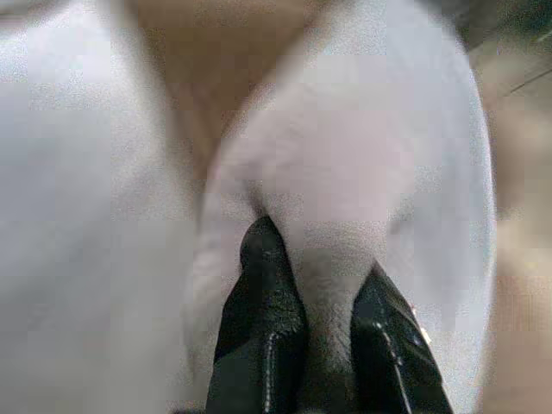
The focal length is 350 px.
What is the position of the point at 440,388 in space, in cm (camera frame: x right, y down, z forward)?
(2.8, 3.1, 6.0)

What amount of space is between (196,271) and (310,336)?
58mm

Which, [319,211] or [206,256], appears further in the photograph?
[206,256]

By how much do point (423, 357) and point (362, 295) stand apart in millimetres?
14

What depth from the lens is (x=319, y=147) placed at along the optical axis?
92 mm

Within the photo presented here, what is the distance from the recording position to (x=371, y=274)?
0.216ft

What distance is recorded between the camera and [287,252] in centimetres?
7.2

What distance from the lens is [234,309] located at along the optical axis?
0.219 feet

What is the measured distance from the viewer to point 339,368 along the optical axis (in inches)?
2.38

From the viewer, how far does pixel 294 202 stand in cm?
7.9

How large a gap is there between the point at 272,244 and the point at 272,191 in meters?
0.018

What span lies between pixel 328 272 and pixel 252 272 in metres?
0.015

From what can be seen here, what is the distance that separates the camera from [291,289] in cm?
6.6

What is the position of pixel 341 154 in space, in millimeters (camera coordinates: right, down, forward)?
(16, -13, 89)

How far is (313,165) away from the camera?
0.287ft

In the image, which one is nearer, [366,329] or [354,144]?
[366,329]

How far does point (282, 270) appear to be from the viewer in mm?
68

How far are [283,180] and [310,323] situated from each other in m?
0.036

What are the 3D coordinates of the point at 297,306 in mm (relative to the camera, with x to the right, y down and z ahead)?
(3, 18, 64)

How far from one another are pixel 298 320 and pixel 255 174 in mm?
45

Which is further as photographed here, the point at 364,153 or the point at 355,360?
the point at 364,153
